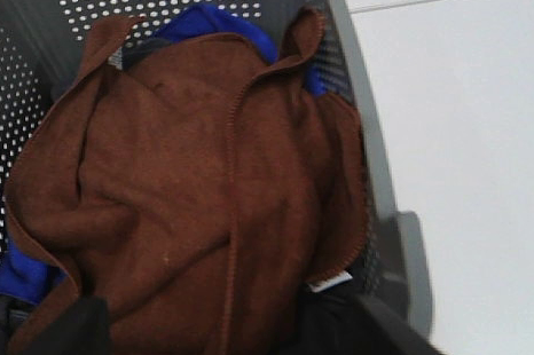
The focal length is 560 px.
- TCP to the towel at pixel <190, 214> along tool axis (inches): 8.2
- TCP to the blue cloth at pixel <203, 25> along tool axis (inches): 16.5
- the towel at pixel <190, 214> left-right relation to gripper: left
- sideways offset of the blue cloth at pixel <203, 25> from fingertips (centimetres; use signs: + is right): -1.1
